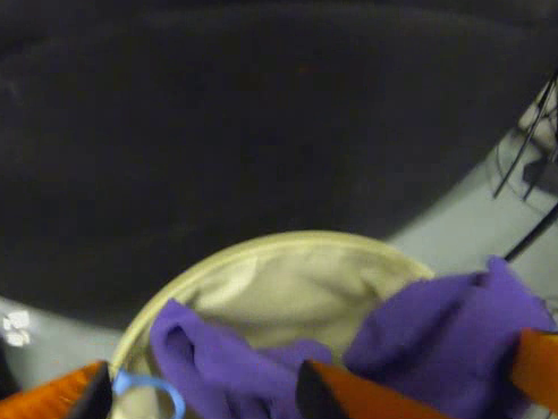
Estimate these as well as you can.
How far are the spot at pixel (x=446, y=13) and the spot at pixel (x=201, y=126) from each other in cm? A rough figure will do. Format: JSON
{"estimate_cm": 39}
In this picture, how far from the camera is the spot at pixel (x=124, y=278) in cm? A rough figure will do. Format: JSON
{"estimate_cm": 59}
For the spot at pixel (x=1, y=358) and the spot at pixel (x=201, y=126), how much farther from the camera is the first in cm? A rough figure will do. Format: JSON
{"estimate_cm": 19}
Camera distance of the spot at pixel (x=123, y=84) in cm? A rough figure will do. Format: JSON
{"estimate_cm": 33}
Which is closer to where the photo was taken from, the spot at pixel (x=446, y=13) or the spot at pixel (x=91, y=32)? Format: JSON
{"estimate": "spot at pixel (x=91, y=32)"}
